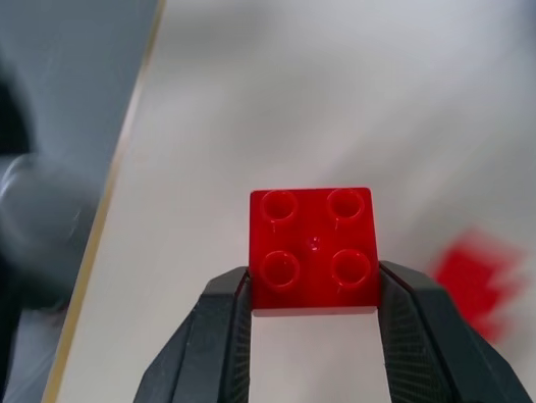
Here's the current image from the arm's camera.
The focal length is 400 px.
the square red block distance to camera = 9cm
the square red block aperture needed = 3cm
